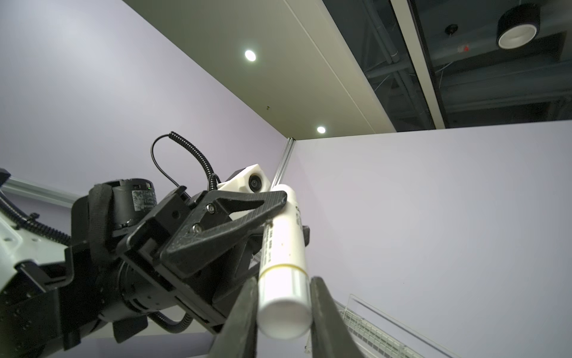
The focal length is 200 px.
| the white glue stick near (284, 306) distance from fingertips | 23 millimeters |
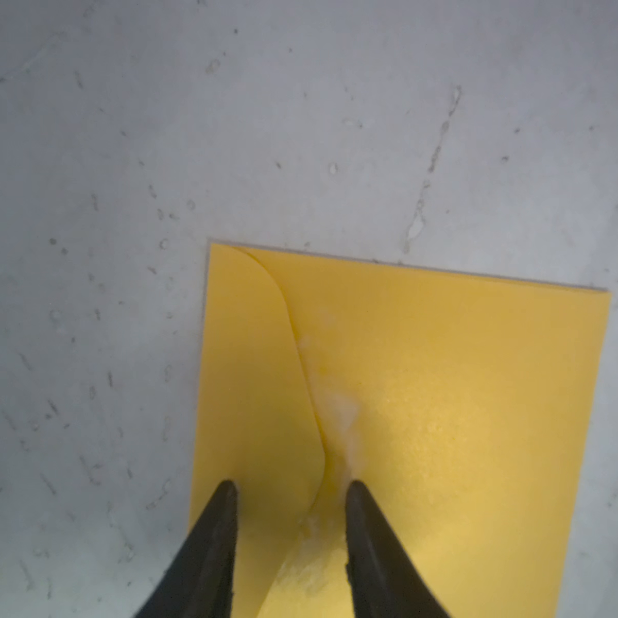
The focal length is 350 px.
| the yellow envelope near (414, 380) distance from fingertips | 45 millimeters |
